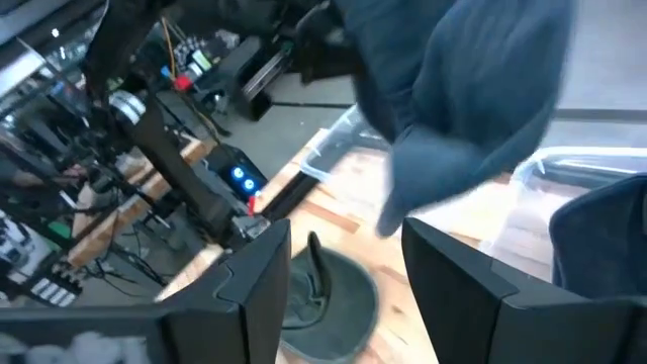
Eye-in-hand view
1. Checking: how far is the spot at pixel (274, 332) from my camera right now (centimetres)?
8.1 centimetres.
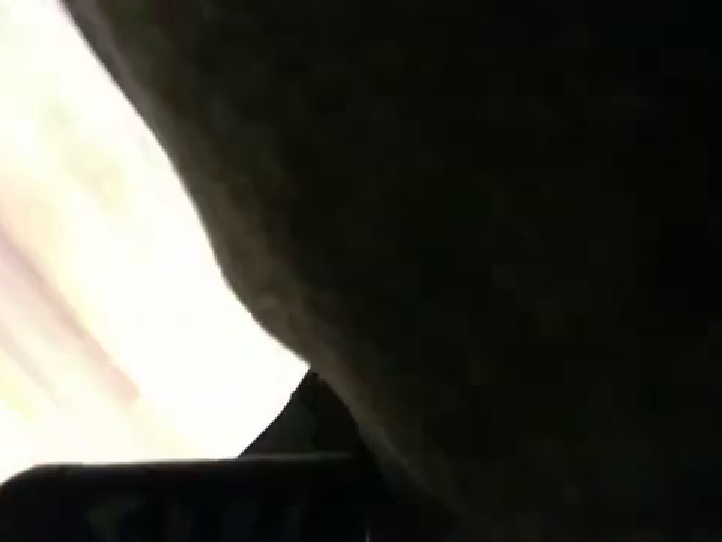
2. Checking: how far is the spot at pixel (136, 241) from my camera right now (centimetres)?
27.7 centimetres.
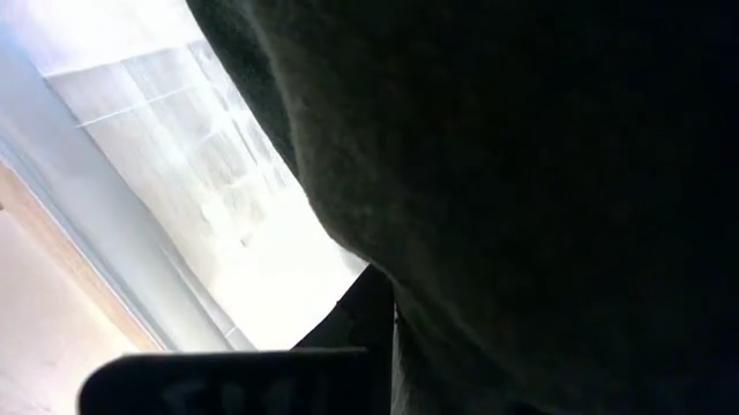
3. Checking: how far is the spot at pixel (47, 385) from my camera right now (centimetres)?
18.2 centimetres.
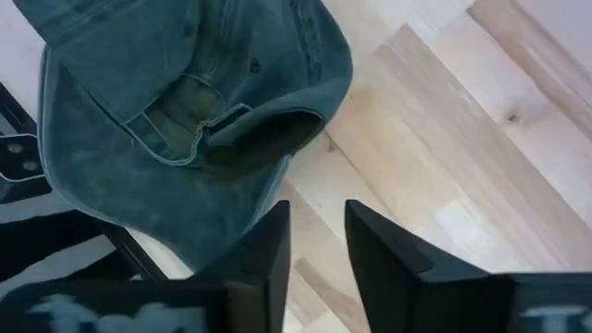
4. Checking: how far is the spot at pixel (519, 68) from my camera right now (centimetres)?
18.9 centimetres.
